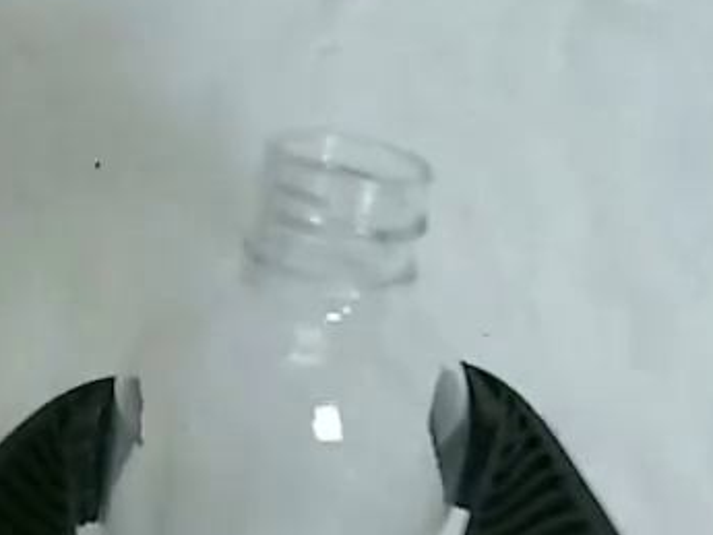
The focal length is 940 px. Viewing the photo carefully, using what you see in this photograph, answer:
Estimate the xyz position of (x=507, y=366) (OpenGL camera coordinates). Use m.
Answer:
(0.029, -0.019, -0.183)

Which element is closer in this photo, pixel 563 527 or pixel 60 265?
pixel 563 527

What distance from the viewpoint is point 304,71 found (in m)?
0.167

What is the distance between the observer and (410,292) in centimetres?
17.5

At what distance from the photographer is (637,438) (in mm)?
188

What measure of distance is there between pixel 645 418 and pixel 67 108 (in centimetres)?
12.4

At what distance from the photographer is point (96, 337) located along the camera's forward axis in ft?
0.580

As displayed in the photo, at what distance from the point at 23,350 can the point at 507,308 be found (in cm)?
9.3

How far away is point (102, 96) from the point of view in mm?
166

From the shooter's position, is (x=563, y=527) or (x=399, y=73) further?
(x=399, y=73)

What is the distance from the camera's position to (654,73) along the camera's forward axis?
0.560 feet

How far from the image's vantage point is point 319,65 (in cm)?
16.7

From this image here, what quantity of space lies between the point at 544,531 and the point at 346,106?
0.090 meters

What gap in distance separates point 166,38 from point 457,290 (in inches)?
2.77

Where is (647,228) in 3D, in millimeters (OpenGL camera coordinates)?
(53, 7, -177)

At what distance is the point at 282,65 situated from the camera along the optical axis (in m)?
0.167

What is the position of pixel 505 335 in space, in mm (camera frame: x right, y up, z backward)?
(28, -13, -181)

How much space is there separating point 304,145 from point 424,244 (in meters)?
0.029

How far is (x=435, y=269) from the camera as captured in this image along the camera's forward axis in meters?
0.176

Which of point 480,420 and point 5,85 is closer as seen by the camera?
point 480,420
